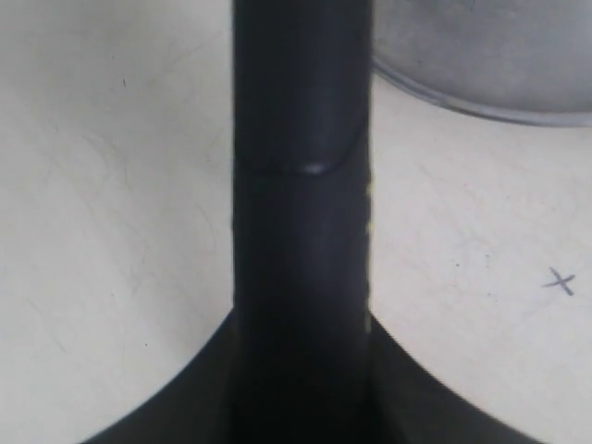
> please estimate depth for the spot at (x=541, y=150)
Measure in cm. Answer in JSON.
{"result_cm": 15.9}
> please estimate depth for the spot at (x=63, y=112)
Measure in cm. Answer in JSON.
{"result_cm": 24.1}
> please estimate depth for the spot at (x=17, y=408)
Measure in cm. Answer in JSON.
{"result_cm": 21.8}
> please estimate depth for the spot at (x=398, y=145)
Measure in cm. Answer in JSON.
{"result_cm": 17.6}
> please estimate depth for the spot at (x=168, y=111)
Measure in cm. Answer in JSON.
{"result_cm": 21.8}
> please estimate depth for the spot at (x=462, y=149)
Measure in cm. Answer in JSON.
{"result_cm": 16.8}
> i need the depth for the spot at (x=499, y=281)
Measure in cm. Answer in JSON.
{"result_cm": 15.6}
